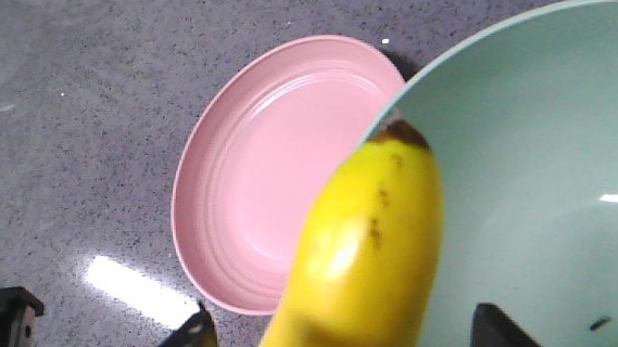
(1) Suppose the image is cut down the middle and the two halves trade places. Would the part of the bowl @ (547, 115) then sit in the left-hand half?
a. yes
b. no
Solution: a
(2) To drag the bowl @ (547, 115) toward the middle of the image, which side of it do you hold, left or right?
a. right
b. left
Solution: b
